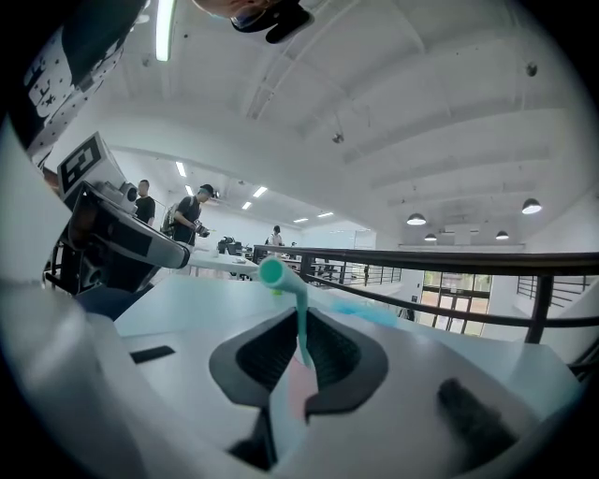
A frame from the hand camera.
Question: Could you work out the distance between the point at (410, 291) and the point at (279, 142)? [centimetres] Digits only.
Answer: 822.5

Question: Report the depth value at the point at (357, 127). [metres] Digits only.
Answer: 2.510

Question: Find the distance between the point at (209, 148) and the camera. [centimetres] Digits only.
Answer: 198.0

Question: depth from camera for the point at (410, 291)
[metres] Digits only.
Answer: 5.962

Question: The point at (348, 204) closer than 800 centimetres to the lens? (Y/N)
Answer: Y

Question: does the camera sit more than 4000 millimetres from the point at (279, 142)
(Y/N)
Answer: N

